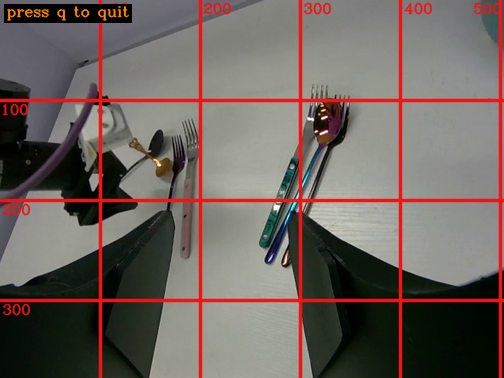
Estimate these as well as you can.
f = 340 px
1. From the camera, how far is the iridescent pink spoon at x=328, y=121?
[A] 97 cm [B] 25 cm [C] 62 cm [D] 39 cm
D
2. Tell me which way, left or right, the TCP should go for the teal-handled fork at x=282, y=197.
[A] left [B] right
B
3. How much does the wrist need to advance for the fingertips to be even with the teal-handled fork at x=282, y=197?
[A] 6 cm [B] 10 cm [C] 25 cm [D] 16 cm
D
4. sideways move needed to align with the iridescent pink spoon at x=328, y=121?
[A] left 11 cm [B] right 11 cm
B
